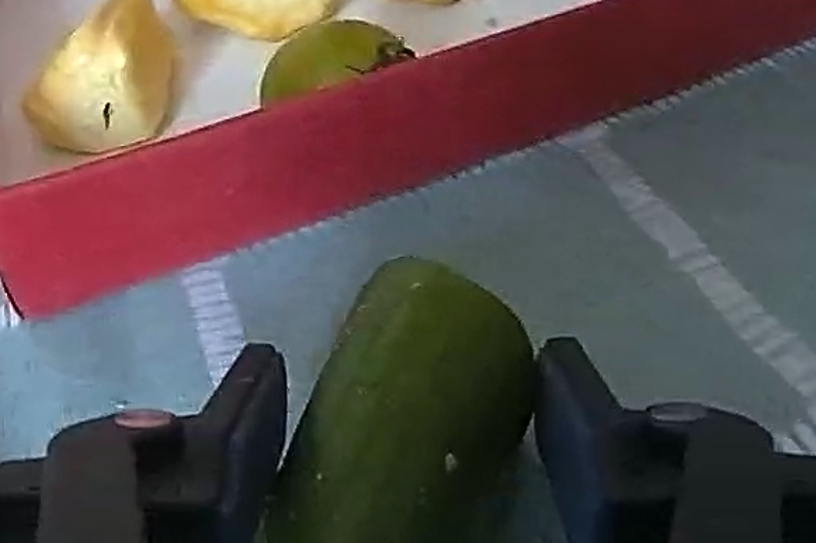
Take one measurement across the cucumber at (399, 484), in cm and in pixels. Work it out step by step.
Actual span ≈ 2.9 cm
Edges: (291, 443), (498, 522)
Span in pixels = √((498 - 291)² + (522 - 443)²) = 222 px
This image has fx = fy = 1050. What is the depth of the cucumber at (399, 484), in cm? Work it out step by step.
Distance from the camera = focal length · actual span / span in pixels = 1050 · 2.9 / 222 = 13.7 cm
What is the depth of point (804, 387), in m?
0.170
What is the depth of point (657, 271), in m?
0.202
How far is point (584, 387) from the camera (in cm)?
12.3
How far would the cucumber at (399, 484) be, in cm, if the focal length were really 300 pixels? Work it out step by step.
Distance from the camera = focal length · actual span / span in pixels = 300 · 2.9 / 222 = 3.9 cm
